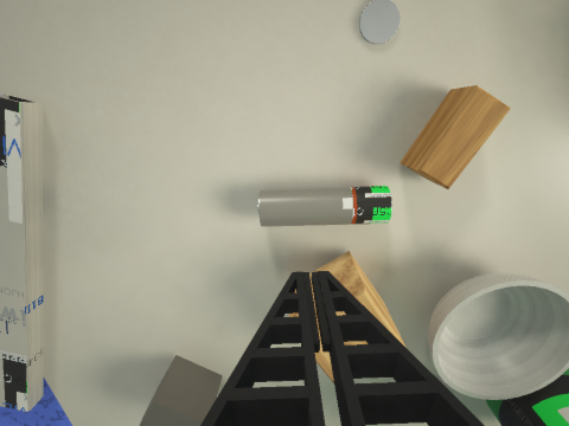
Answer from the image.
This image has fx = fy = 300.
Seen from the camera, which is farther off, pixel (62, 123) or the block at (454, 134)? pixel (62, 123)
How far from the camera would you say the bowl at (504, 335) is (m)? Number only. 0.196
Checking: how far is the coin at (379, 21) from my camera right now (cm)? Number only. 14.6
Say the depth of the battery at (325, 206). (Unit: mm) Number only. 157
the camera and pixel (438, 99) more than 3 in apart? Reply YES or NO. YES
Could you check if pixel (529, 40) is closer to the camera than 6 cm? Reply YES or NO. NO
